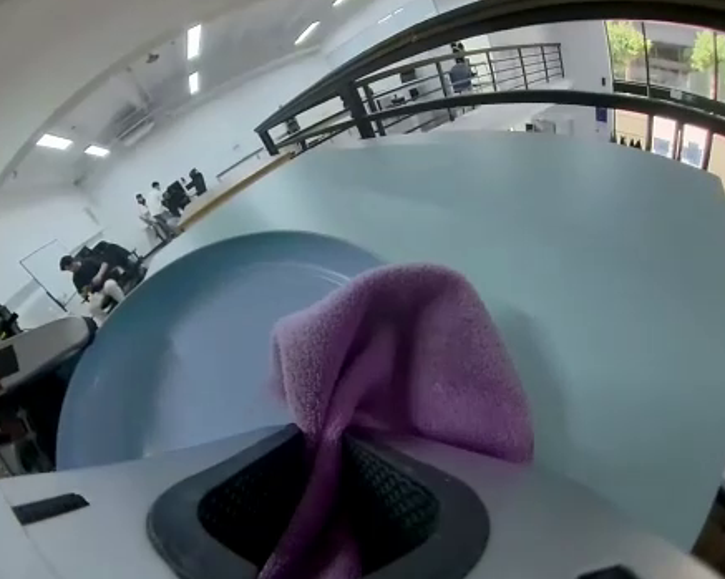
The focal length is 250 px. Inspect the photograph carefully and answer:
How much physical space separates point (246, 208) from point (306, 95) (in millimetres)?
901

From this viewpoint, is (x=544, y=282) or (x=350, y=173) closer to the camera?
(x=544, y=282)

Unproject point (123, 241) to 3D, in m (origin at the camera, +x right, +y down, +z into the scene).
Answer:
(-5.626, -1.259, 4.363)

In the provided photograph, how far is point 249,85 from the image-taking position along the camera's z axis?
4842 millimetres

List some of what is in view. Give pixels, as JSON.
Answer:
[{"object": "plate", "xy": [189, 357]}]

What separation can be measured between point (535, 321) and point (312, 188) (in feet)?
1.69

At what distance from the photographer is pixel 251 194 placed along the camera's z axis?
2.605 ft

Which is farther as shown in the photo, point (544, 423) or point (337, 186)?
point (337, 186)

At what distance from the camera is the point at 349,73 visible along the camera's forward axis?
0.81 m

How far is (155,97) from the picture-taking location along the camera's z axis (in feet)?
12.85

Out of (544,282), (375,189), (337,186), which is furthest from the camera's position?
(337,186)

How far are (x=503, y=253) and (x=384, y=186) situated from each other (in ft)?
0.82

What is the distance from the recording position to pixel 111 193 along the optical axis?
12.810 feet

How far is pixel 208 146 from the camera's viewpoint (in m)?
5.13

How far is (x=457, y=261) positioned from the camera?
217 millimetres

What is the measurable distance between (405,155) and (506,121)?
465.8 cm

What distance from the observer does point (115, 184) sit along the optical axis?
392.4 centimetres

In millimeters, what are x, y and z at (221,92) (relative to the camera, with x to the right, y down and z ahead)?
(-3246, -4936, 4669)
